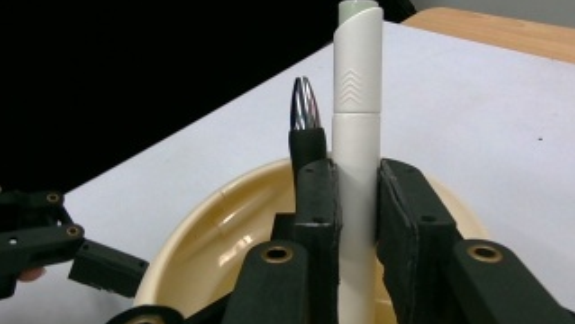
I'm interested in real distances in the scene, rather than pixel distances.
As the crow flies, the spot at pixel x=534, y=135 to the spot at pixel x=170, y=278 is twenty-four centimetres.
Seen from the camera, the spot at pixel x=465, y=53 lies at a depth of thirty-four centimetres.
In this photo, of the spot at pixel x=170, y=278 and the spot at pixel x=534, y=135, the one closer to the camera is the spot at pixel x=170, y=278.
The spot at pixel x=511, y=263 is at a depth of six centimetres.
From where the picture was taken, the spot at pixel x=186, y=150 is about thirty-four centimetres away.
